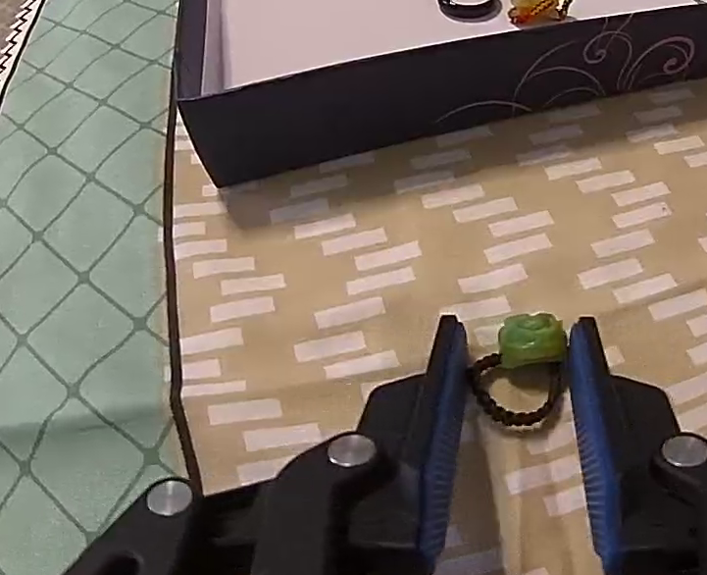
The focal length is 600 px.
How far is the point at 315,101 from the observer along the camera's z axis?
149 mm

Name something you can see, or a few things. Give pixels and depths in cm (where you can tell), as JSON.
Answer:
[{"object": "dark blue tray", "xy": [558, 88], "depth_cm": 15.9}, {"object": "dark braided band", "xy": [520, 418]}]

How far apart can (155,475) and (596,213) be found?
0.12m

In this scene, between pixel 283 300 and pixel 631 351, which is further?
pixel 283 300

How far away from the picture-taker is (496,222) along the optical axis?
14.9 centimetres

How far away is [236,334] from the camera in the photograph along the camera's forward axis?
14.3cm

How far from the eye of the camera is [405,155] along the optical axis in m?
0.17

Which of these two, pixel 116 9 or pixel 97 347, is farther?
pixel 116 9

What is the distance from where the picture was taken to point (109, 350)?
0.14 metres

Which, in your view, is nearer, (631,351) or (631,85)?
(631,351)

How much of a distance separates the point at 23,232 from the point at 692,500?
0.613ft

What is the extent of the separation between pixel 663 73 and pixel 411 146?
0.272 feet

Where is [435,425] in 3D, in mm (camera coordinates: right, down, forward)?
(12, 21, 91)

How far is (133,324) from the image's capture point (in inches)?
5.84

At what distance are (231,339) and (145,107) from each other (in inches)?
3.82

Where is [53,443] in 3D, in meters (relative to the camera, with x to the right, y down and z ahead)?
(-0.076, 0.040, 0.133)

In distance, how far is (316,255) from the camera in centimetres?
15.2

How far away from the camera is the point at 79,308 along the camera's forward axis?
15.3 centimetres
